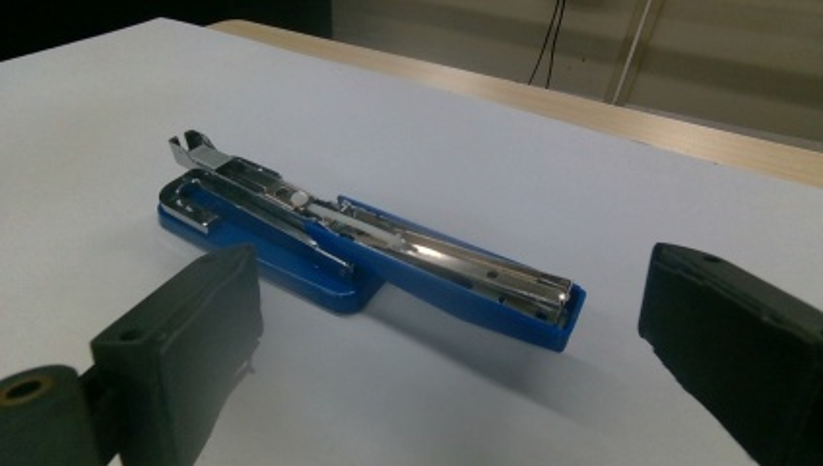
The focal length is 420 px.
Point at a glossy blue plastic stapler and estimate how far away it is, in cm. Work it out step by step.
Pixel: (338, 247)
Endpoints: (341, 312), (380, 213)
Apparent size = √((380 − 341)² + (312 − 213)²) = 106 px
Actual size ≈ 4.6 cm
Depth = focal length × actual size ÷ apparent size = 420 × 4.6 ÷ 106 = 18.2 cm
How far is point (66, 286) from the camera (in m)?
0.194
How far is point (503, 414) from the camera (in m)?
0.152
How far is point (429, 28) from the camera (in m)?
1.432
